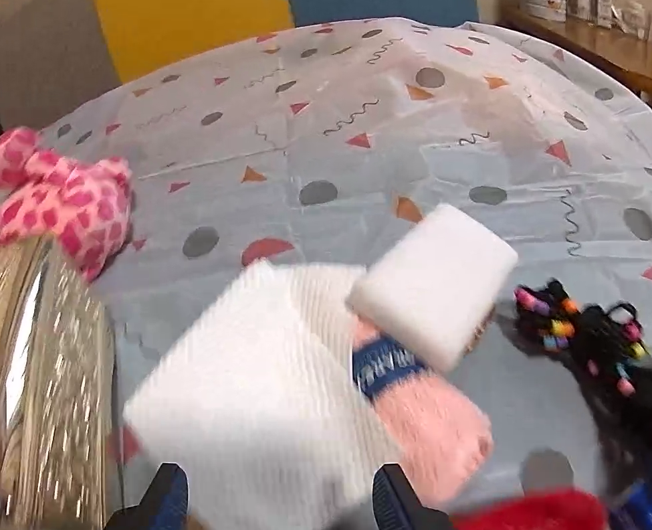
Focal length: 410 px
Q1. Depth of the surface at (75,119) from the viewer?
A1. 58.7 cm.

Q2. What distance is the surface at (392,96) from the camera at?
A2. 39.5 cm.

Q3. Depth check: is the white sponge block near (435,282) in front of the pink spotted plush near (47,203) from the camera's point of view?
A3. Yep.

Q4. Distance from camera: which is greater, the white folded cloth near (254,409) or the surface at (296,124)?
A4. The surface at (296,124).

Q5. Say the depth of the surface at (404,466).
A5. 14.9 cm.

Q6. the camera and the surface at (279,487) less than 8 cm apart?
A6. Nope.

